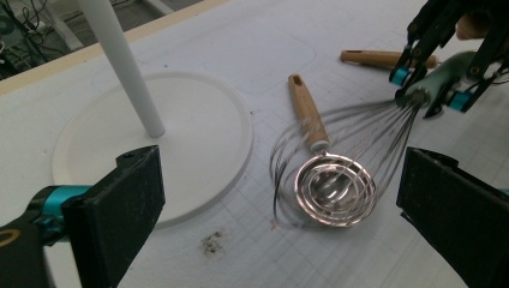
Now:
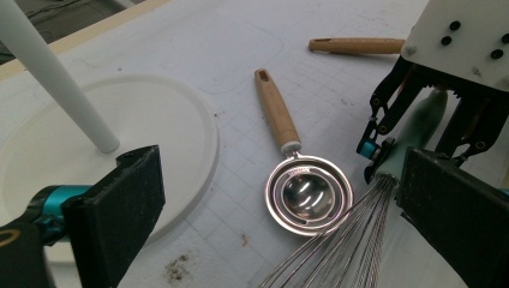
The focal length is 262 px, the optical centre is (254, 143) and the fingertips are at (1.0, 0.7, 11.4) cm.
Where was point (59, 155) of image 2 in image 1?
[112, 136]
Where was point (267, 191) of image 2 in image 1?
[295, 183]
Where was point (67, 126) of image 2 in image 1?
[120, 112]
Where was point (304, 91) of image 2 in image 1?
[334, 98]
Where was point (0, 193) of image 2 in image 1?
[65, 163]
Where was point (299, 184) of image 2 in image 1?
[326, 179]
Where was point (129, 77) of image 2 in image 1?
[174, 73]
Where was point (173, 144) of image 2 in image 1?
[213, 136]
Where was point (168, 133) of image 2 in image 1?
[209, 125]
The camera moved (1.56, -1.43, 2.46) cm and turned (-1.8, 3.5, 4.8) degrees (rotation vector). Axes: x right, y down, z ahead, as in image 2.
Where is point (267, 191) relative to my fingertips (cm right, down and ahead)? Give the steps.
Same point in image 1: (295, 183)
Lens distortion: small
Corrected for the turn = (295, 183) rotated by (1.8, -3.5, -4.8) degrees = (281, 171)
Disparity in y = 171 - 191 = -20 px
Pixels from centre = 171 - 143 = 28 px
Depth = (focal length * move down - pixels from centre * move ahead) / disparity = (262 * (-1.43) - 28 * 2.46) / (-20) = (-374.66 - 68.88) / (-20) = -443.54 / (-20) = 22.2 cm
Right of the camera = (x - centre x) * depth / focal length = (267 - 254) * 22.2 / 262 = 1.1 cm
Down from the camera = (y - centre y) * depth / focal length = (191 - 143) * 22.2 / 262 = 4.1 cm
Offset = (right, down, depth) - fingertips = (1.1, 4.1, 22.2) - (1.0, 0.7, 11.4) = (0.1, 3.4, 10.8) cm
Would the fingertips close on that exact spot? no
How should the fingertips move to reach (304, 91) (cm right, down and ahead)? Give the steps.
Same point in image 1: (334, 98)
Lens distortion: small
Corrected for the turn = (334, 98) rotated by (1.8, -3.5, -4.8) degrees = (313, 84)
Disparity in x = 313 - 304 = 9 px, too small to triangulate
Depth ~ 30.9 cm
Right of the camera = (x - centre x) * depth / focal length = (304 - 254) * 30.9 / 262 = 5.9 cm
Down from the camera = (y - centre y) * depth / focal length = (91 - 143) * 30.9 / 262 = -6.1 cm
Offset = (right, down, depth) - fingertips = (5.9, -6.1, 30.9) - (1.0, 0.7, 11.4) = (4.9, -6.8, 19.5) cm
Would the fingertips close on that exact spot? no
